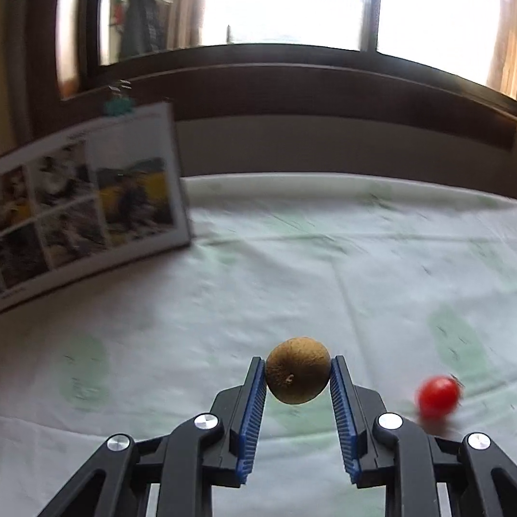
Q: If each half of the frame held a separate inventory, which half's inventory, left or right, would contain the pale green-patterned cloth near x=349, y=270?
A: right
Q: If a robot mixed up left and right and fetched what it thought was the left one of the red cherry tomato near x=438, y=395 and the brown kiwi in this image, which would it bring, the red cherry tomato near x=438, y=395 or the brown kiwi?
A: the red cherry tomato
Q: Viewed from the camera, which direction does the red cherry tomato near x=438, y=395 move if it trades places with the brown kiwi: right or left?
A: left
